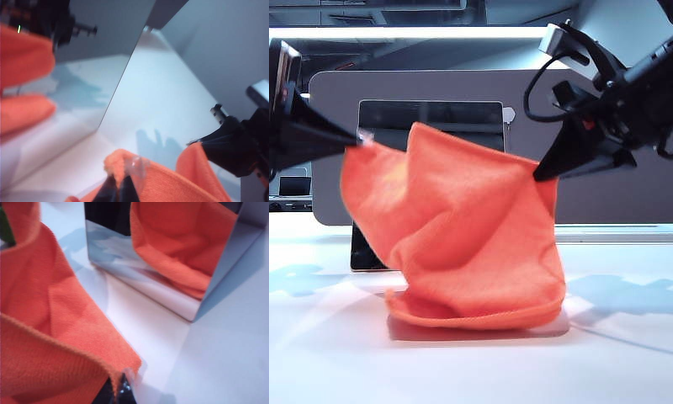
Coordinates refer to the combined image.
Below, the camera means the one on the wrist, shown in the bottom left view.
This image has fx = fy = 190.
The spot at pixel (x=68, y=244) sits deeper in the scene than the spot at pixel (x=203, y=369), by 14.9 cm.
A straight line from the spot at pixel (x=194, y=302) to the spot at pixel (x=146, y=246) would be 8.1 cm long.
The camera's distance to the spot at pixel (x=163, y=296) is greater than its distance to the spot at pixel (x=146, y=246) by 3.3 cm.
